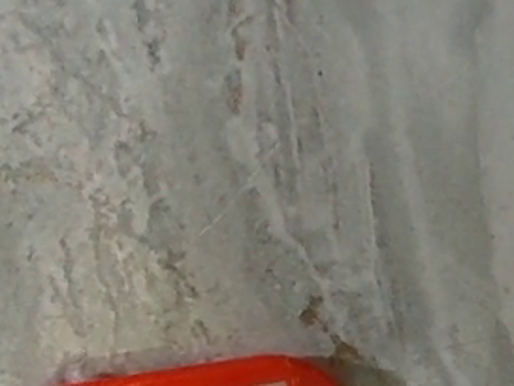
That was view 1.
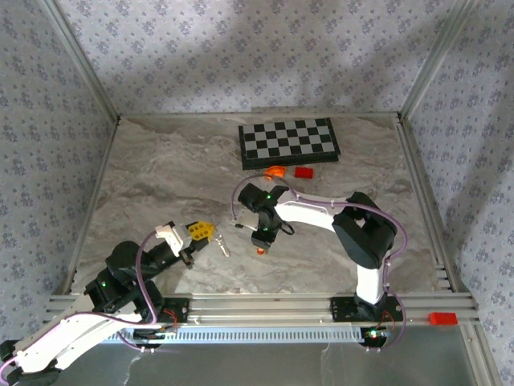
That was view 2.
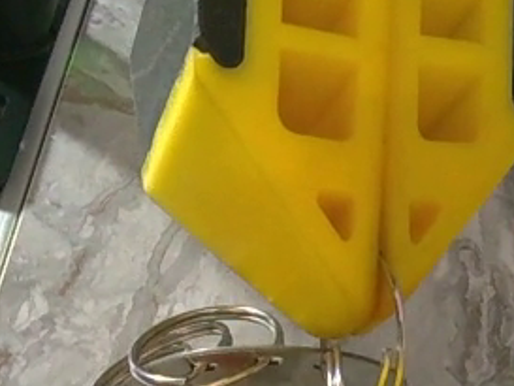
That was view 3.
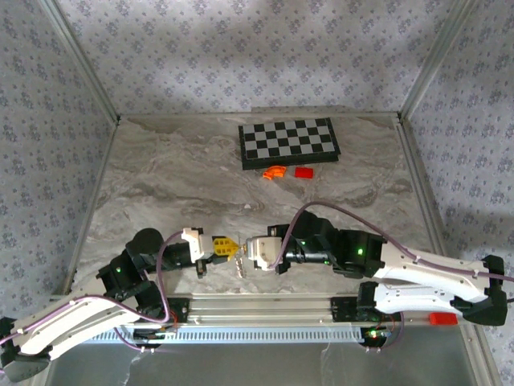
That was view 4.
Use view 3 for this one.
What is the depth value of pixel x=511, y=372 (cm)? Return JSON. {"answer_cm": 44.5}
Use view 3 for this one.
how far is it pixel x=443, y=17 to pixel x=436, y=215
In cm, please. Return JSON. {"answer_cm": 2.7}
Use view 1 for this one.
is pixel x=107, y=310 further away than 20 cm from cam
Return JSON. {"answer": false}
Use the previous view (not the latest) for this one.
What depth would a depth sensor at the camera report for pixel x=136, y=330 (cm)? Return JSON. {"answer_cm": 36.8}
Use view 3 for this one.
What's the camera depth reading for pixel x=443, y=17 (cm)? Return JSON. {"answer_cm": 9.8}
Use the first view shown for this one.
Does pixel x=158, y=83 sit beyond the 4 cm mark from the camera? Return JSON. {"answer": true}
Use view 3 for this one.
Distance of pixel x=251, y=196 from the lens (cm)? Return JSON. {"answer_cm": 9.0}
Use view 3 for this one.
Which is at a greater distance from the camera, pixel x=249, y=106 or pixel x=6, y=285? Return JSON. {"answer": "pixel x=6, y=285"}
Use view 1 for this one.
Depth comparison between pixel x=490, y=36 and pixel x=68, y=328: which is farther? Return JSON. {"answer": "pixel x=68, y=328"}
